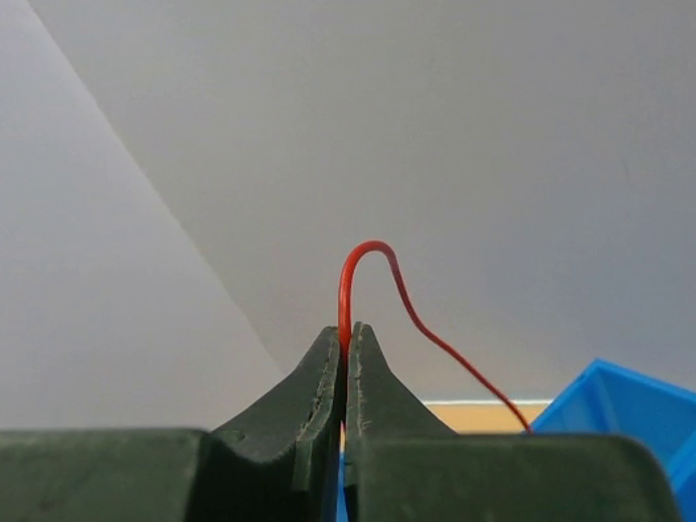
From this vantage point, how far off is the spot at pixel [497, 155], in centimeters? roughly 56.3cm
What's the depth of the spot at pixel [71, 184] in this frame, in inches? roughly 28.7in
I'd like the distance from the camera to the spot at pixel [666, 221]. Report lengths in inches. roughly 20.5in
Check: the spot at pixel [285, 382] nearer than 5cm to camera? no
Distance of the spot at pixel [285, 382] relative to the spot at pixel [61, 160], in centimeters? roughly 74.2cm
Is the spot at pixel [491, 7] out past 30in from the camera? no
